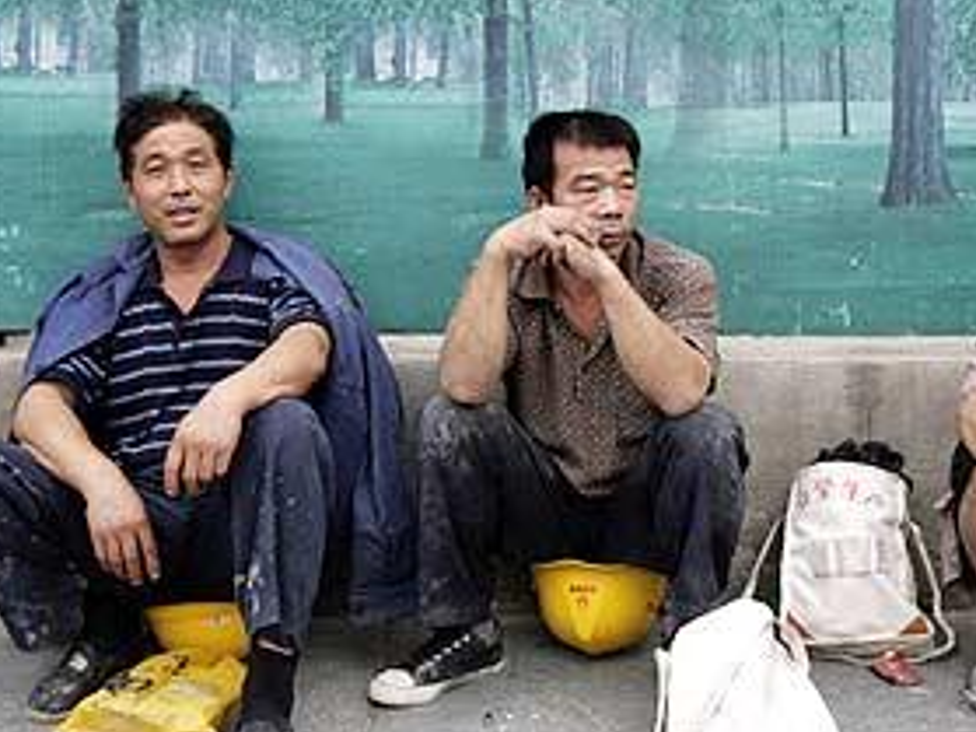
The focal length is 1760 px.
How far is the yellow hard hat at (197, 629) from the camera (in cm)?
377.1
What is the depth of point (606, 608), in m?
3.959
